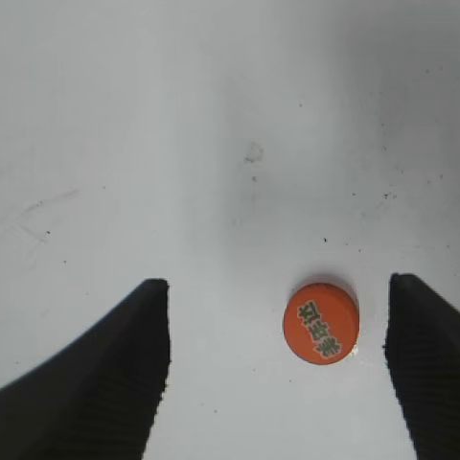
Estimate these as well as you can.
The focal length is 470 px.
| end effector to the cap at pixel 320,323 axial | 52 mm |
